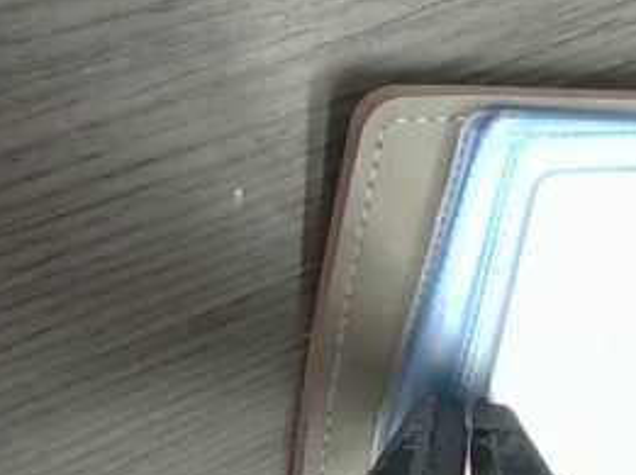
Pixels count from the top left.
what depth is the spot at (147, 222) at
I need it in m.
~0.120 meters

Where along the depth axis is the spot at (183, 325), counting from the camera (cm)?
~12.9 centimeters

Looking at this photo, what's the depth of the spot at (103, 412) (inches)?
~5.1 inches

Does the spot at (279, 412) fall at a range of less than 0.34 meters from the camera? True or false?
true

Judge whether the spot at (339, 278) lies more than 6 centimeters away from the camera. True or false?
true

